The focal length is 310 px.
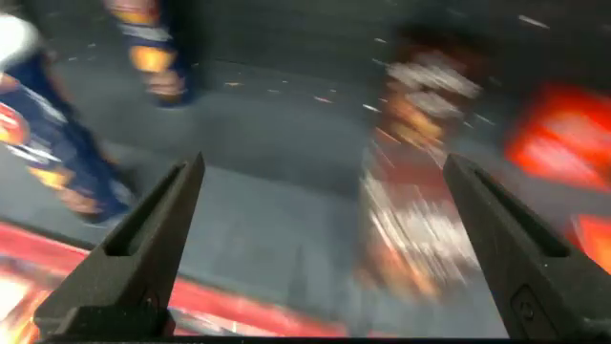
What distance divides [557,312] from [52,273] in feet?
1.428

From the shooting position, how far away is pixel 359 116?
1.501ft

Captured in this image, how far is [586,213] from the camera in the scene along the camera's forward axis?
1.192ft

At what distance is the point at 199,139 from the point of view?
1.436 feet

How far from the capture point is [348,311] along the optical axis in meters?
0.299

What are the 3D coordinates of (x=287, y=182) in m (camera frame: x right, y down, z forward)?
(-0.020, 0.013, 0.395)

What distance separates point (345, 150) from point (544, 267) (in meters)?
0.355

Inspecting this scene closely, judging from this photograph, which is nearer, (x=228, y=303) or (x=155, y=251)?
(x=155, y=251)

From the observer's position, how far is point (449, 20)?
379 mm

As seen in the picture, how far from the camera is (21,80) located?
22.9 cm

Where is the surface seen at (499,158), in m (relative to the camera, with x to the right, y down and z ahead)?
(0.265, -0.018, 0.420)

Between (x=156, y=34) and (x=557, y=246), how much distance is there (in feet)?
1.470

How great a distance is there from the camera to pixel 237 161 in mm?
416

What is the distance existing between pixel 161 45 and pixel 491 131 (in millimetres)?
469

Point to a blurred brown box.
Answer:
(421, 191)

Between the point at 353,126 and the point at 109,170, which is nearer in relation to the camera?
the point at 109,170

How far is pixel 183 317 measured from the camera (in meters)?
0.326

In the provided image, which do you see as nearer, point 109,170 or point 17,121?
point 17,121
